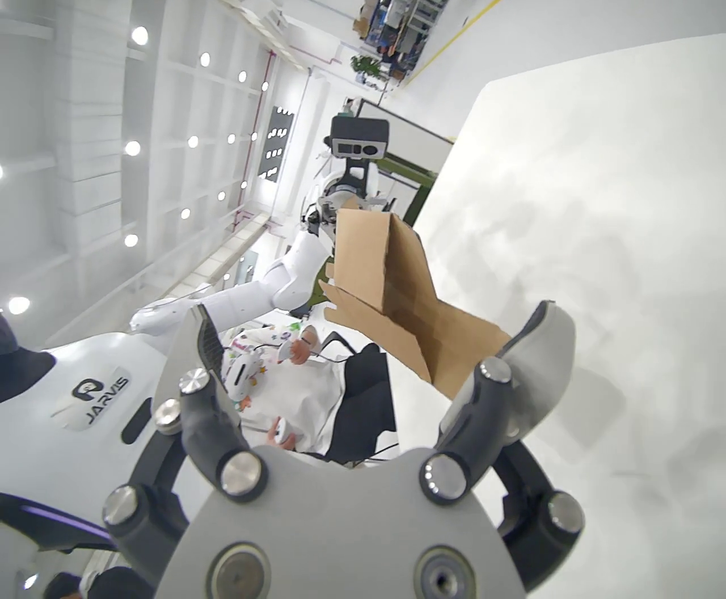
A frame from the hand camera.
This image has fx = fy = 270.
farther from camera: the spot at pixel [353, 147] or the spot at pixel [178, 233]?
the spot at pixel [178, 233]

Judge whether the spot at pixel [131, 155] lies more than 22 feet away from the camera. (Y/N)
N

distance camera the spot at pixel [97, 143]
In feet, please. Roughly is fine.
roughly 11 feet

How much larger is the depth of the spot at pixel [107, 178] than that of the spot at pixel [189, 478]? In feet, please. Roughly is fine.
roughly 11 feet

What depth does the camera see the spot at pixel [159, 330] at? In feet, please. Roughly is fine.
roughly 2 feet

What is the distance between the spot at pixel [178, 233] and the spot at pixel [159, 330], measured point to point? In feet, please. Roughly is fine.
roughly 20 feet

